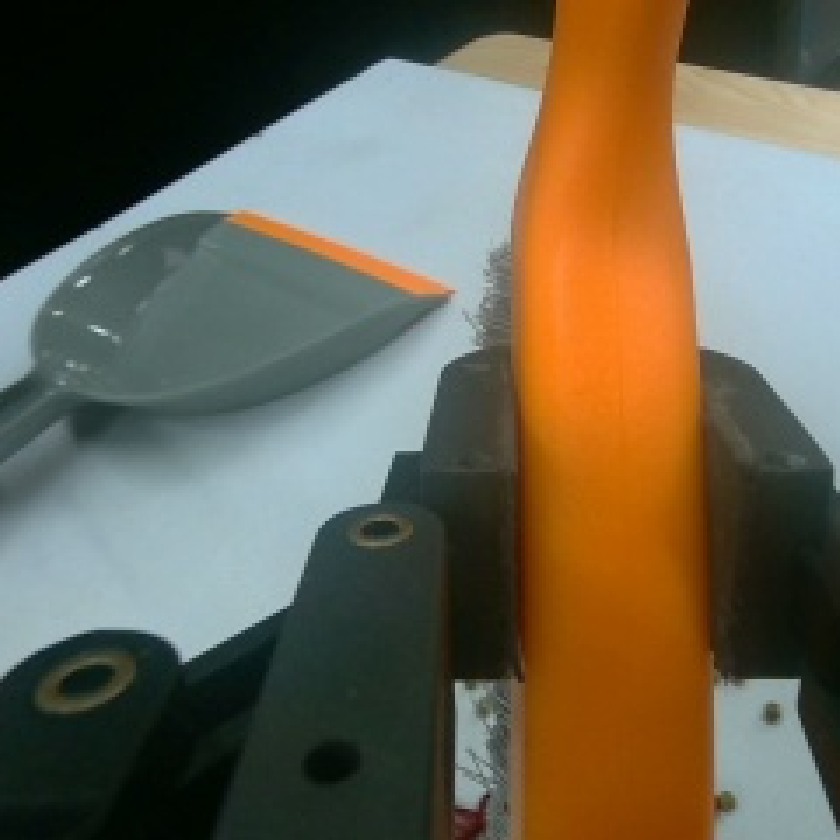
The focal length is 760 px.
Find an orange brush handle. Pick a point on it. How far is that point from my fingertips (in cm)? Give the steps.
Where the fingertips would meet: pixel (598, 464), depth ≈ 11.2 cm
Orange brush handle: pixel (614, 726), depth ≈ 8.2 cm
Ahead = object depth − fingertip depth = 8.2 − 11.2 = -3.0 cm
Right of the fingertips ≈ -0.1 cm
Down from the fingertips ≈ 2.7 cm
Straight-line distance = √(ahead² + right² + down²) = √((-3.0)² + (-0.1)² + 2.7²) = 4.0 cm
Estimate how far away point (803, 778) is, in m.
0.19
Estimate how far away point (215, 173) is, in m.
0.50
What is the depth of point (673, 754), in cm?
8.3
